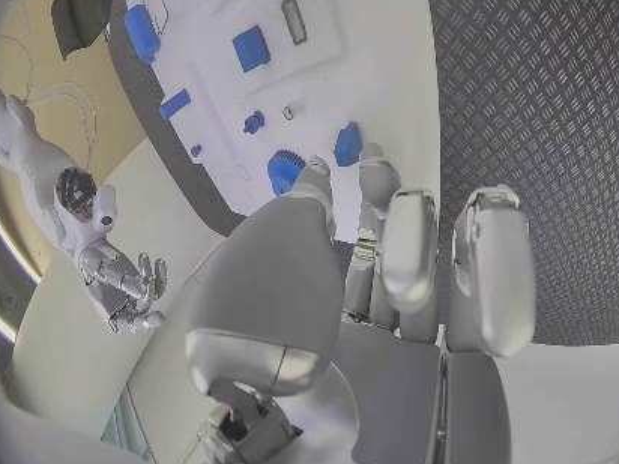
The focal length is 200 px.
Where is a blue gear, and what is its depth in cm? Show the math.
Location: (284, 165)
Edges: (272, 188), (292, 154)
Apparent span = sqrt((292 - 272)**2 + (188 - 154)**2) = 39 px
True span ~ 3.9 cm
Distance = focal length * true span / apparent span = 200 * 3.9 / 39 = 20.0 cm
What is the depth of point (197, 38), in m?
0.15
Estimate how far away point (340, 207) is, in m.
0.21
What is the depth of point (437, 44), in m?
0.09
